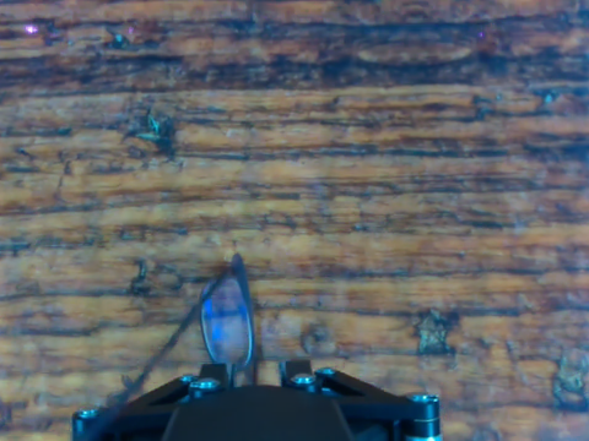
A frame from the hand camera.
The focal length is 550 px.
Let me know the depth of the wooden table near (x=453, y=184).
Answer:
about 282 millimeters
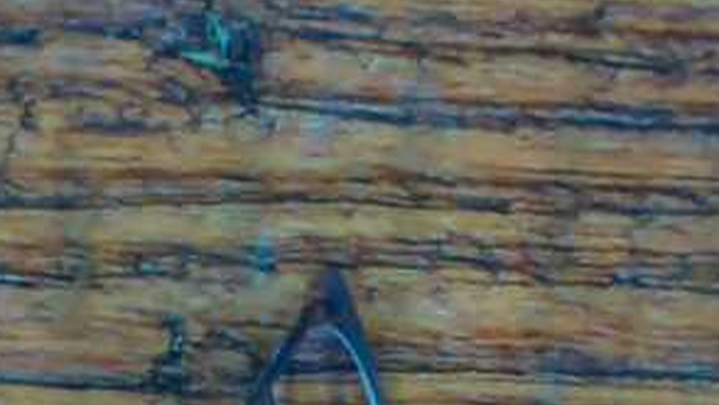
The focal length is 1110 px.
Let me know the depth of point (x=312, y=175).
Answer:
about 272 millimeters
